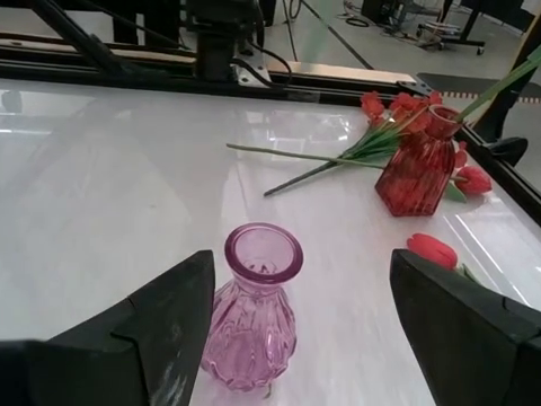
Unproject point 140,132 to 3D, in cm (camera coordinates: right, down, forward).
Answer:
(-15.5, -8.4, 43.3)

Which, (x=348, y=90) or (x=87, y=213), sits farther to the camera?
(x=348, y=90)

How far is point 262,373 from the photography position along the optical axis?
0.199m

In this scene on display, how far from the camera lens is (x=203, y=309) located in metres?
0.090

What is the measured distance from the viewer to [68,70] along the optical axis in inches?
19.17

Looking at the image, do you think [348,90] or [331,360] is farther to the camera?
[348,90]

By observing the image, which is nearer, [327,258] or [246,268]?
[246,268]

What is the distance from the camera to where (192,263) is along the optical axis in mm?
93

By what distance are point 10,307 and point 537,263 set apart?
47.0cm

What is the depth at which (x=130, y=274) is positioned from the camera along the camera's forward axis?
0.925ft

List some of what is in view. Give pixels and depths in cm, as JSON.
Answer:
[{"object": "pink vase", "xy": [256, 305], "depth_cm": 18.5}, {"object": "red vase", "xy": [422, 169], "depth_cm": 36.8}]

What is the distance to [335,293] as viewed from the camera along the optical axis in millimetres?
301

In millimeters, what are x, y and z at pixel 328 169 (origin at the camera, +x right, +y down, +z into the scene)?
(70, -40, 438)

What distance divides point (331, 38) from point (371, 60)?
0.640 meters

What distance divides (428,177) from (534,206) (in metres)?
0.173

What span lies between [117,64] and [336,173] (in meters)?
0.333

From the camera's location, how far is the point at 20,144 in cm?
37.8

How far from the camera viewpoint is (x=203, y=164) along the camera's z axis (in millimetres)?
405
